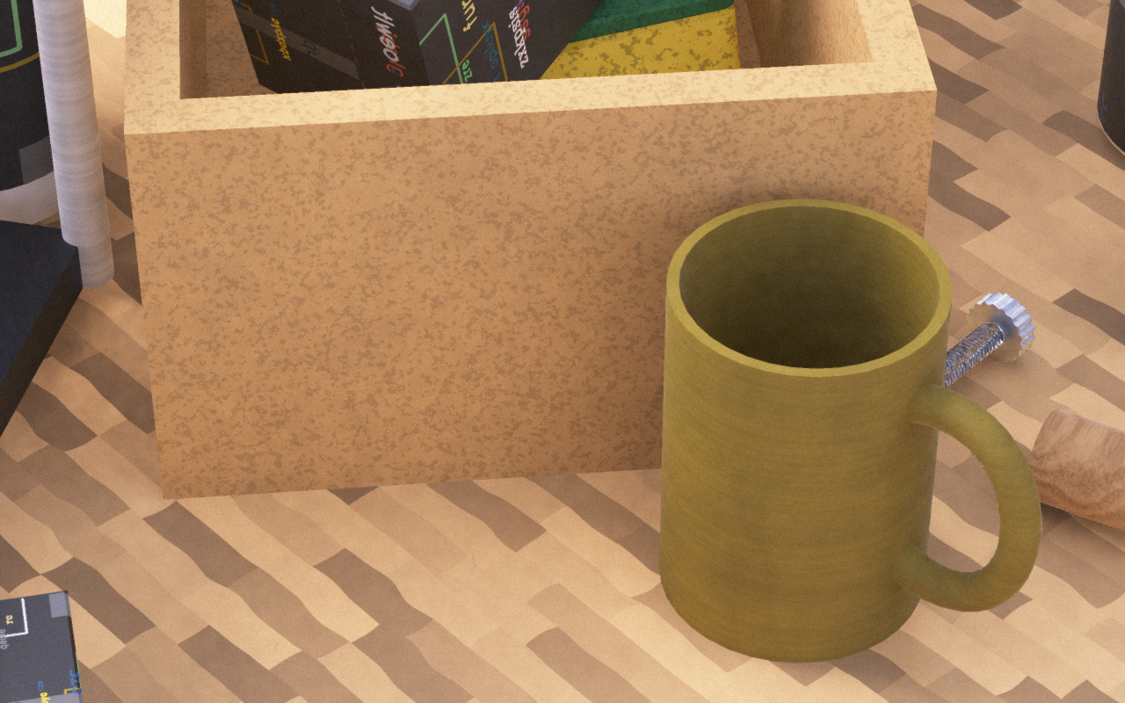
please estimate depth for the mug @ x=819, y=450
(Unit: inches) 30.3
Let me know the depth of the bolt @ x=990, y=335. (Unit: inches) 35.2
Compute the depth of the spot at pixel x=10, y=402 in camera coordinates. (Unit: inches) 34.8
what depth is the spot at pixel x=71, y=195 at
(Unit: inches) 35.8
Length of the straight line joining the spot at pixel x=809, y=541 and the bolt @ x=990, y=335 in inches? 5.2
